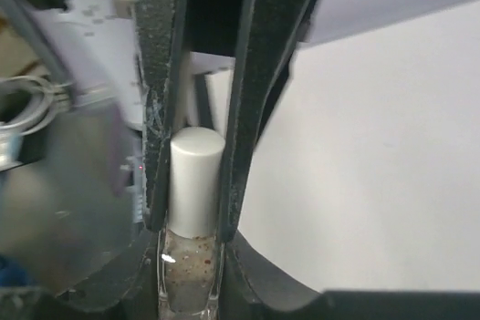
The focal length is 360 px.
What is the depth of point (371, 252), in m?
0.486
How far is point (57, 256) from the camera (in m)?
0.619
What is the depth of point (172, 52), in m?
0.091
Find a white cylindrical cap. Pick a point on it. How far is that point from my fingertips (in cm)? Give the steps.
Where the fingertips would meet: at (191, 228), depth ≈ 14.9 cm
White cylindrical cap: at (196, 145), depth ≈ 9.5 cm
Ahead = object depth - fingertip depth = 9.5 - 14.9 = -5.4 cm
Right of the fingertips ≈ 0.2 cm
Down from the fingertips ≈ -2.8 cm
Total distance = √(ahead² + right² + down²) = √((-5.4)² + 0.2² + (-2.8)²) = 6.1 cm
